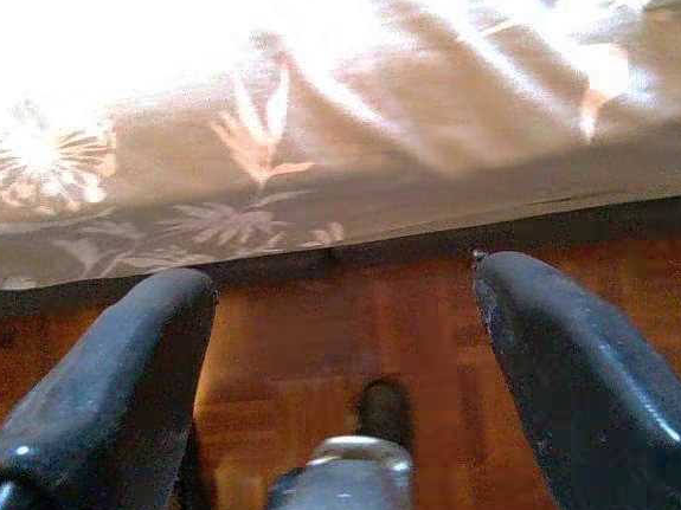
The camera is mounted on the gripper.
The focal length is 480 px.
Q: What's the camera depth reading for pixel (x=179, y=161)? Give it in centimeters. Answer in a sentence.
A: The distance between the camera and pixel (x=179, y=161) comes out to 31.5 centimetres.
Q: Is pixel (x=244, y=187) located more distant from the camera compared to pixel (x=567, y=292)? Write 1 for yes and 0 for no.
A: 1
Q: Checking: how far is pixel (x=597, y=143) from my camera right now? Give it in centimeters. Answer in a sentence.
A: In this image, the depth of pixel (x=597, y=143) is roughly 30.2 centimetres.
